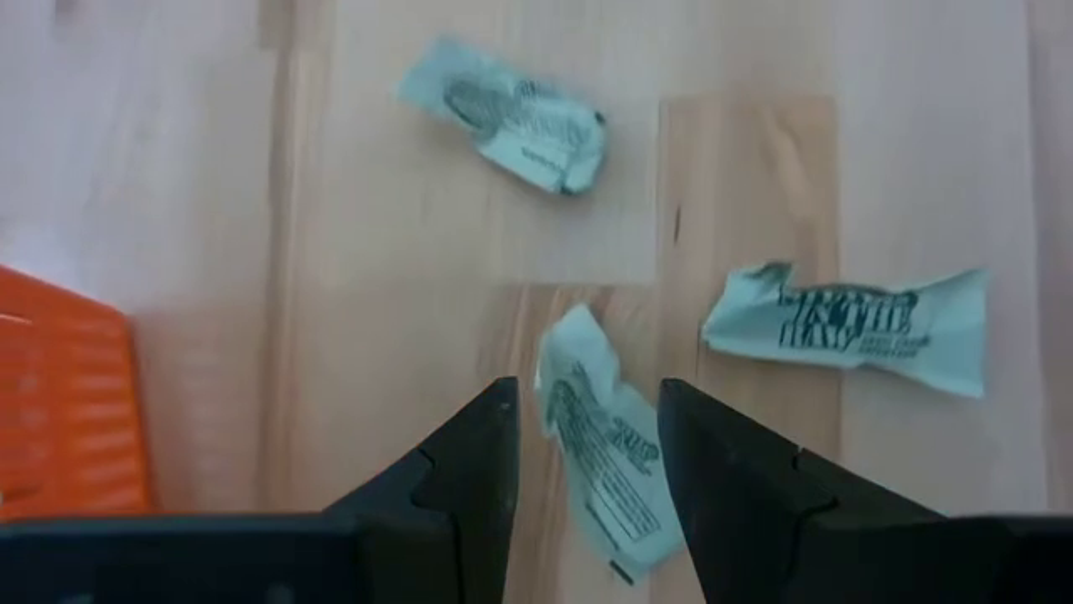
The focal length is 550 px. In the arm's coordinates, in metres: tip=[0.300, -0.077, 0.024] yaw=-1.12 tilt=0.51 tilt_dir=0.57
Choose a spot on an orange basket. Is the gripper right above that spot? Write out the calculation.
Orange basket: pixel (72, 437)
Where the gripper would land: (590, 400)
Gap right in the image: about -0.113 m
Gap up in the image: about -0.008 m
Image right, in the arm's axes = (cos(yaw), sin(yaw)) = (cos(-1.12), sin(-1.12)) = (0.436, -0.900)
Image up, in the arm's axes = (-sin(yaw), cos(yaw)) = (0.900, 0.436)
Move = gap right * image right + gap up * image up = -0.113 * (0.436, -0.900) + (-0.008) * (0.900, 0.436) = (-0.056, 0.098) m
Target = tip + move = (0.300, -0.077) + (-0.056, 0.098) = (0.244, 0.021) m
Length of the move = sqrt((-0.056)^2 + 0.098^2) = 0.113 m
Lined up (within 0.02 m)? 0.113 >= 0.02, so no
